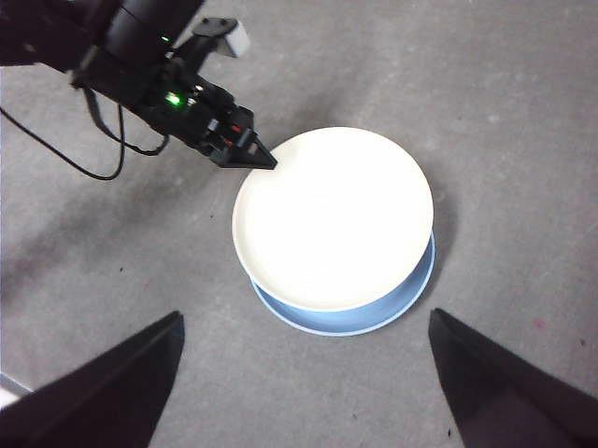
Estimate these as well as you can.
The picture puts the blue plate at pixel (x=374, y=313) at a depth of 42.0 cm.
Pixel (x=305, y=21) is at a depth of 70.7 cm.
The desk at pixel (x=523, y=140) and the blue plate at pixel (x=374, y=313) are 29.0 cm apart.
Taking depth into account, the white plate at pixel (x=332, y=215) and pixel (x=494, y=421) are 36.0 cm apart.
